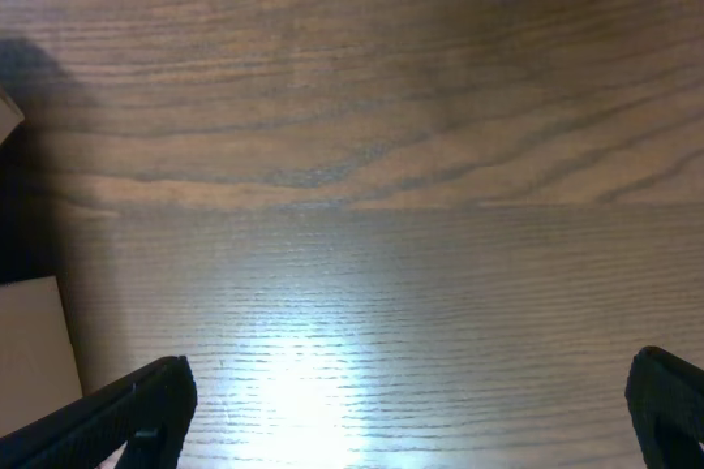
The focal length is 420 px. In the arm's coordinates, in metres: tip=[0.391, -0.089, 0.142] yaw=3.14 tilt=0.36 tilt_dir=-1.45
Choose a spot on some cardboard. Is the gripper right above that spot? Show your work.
Cardboard: at (31, 382)
Spot straight below the gripper: (410, 272)
Gap right in the image ~ -0.207 m
Gap up in the image ~ -0.059 m
Image right, in the arm's axes = (cos(yaw), sin(yaw)) = (cos(3.14), sin(3.14)) = (-1.000, 0.002)
Image up, in the arm's axes = (-sin(yaw), cos(yaw)) = (-0.002, -1.000)
Move = gap right * image right + gap up * image up = -0.207 * (-1.000, 0.002) + (-0.059) * (-0.002, -1.000) = (0.207, 0.059) m
Target = tip + move = (0.391, -0.089) + (0.207, 0.059) = (0.598, -0.030) m
Distance to move = sqrt(0.207**2 + 0.059**2) = 0.215 m
Lined up (within 0.02 m)? 0.215 >= 0.02, so no
